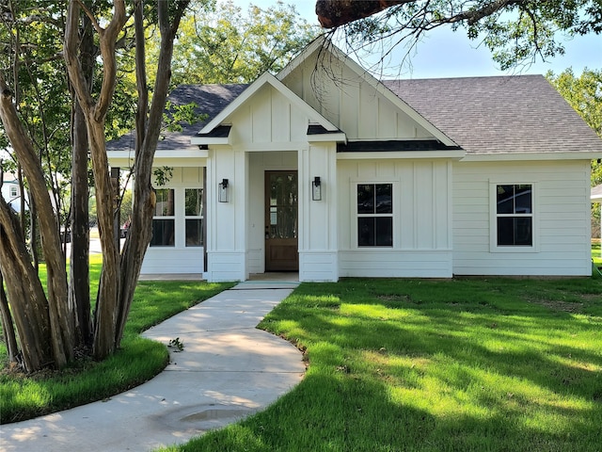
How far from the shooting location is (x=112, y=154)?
1139cm

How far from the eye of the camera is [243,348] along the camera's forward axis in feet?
17.6

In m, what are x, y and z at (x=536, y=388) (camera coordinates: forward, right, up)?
(4.00, 1.85, -1.27)

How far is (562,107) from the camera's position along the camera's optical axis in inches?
525

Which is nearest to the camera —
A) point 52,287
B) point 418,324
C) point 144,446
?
point 144,446

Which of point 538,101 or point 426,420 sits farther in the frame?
point 538,101

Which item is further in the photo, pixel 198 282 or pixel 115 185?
pixel 198 282

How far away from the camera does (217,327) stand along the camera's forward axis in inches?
255

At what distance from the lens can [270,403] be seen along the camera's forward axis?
3.73m

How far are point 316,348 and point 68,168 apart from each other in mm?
3780

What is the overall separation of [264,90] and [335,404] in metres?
8.24

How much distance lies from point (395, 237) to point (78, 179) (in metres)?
7.87

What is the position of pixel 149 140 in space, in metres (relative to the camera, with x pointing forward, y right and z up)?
(4.79, -1.42, 0.80)

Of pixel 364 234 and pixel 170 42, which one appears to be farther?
pixel 364 234

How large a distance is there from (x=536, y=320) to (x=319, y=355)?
137 inches

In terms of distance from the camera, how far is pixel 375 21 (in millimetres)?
6820

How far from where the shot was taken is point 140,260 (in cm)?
484

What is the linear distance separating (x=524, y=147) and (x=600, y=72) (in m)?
17.4

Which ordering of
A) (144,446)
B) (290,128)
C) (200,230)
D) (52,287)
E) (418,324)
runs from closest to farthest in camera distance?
1. (144,446)
2. (52,287)
3. (418,324)
4. (290,128)
5. (200,230)

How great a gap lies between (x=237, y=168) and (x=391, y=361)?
22.7ft

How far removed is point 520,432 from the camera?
319 centimetres

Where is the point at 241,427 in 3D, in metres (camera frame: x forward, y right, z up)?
(3.23, -0.38, -1.27)

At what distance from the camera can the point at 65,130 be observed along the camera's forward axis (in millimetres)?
6121
